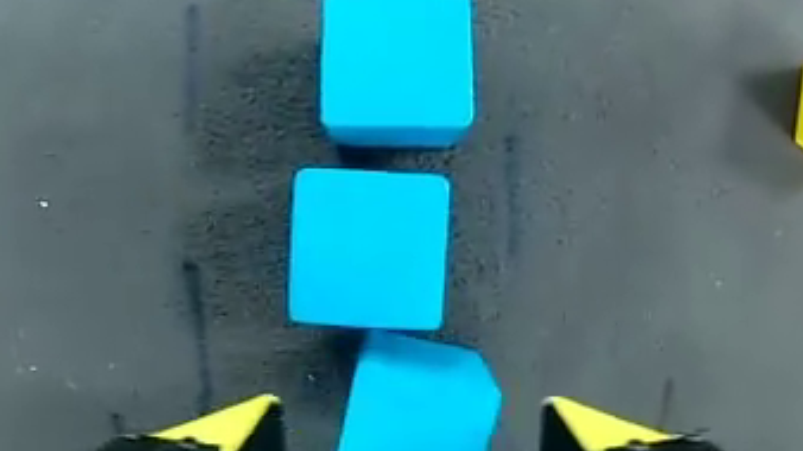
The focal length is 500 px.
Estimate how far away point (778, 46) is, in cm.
12.9
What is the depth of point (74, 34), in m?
0.12
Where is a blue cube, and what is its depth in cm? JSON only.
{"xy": [395, 70], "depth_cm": 9.4}
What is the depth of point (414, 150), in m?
0.12
